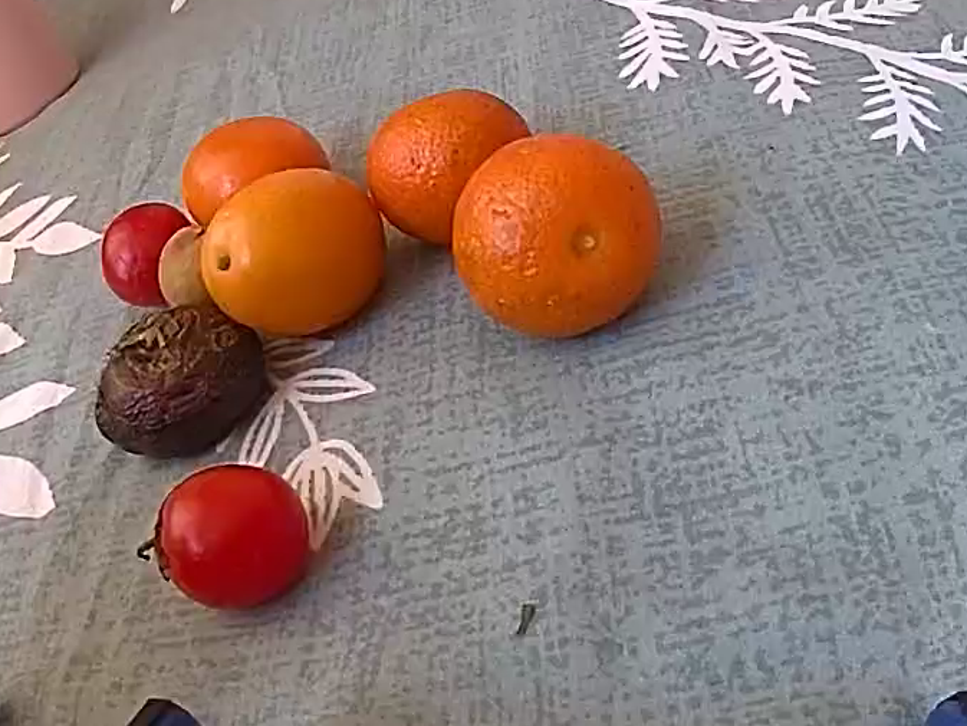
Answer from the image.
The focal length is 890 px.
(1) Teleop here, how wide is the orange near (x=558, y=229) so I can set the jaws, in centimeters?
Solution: 3.8
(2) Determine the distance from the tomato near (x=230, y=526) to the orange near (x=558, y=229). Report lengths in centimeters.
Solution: 7.7
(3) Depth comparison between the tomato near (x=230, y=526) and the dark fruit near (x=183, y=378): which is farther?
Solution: dark fruit
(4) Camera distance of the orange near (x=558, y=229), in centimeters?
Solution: 15.4
